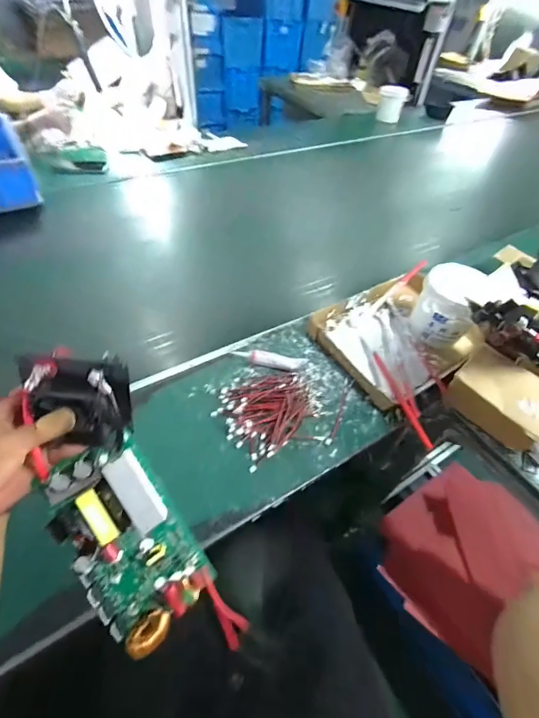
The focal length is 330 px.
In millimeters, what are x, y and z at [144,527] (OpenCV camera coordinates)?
(-110, 150, 295)

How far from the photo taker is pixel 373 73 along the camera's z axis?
2017mm

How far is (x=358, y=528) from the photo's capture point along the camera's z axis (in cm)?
109.3

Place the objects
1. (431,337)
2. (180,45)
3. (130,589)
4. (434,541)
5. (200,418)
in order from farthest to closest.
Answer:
(180,45)
(434,541)
(431,337)
(200,418)
(130,589)

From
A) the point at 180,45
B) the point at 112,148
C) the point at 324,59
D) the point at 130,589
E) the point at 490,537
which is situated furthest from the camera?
the point at 324,59

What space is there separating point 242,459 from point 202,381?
15.6 cm

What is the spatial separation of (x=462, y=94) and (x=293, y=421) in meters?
2.556

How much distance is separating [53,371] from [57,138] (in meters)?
1.198

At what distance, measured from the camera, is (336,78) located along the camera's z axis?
2028mm

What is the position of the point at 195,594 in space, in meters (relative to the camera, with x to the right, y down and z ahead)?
(-0.075, 0.238, 0.338)

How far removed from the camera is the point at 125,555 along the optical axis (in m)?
0.336

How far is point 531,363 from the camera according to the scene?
472mm

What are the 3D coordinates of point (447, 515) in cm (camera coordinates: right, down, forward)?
(48.2, 42.3, 90.1)

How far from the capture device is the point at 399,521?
98.0 cm

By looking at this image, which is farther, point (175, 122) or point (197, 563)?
point (175, 122)

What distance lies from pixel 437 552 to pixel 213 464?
729 mm

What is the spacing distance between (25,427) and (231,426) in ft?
0.887

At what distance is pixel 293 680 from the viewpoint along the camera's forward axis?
0.489 m

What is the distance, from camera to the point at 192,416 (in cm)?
53.6

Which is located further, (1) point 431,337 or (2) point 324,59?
(2) point 324,59

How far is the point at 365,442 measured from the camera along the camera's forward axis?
530mm

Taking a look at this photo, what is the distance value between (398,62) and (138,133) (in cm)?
161.5
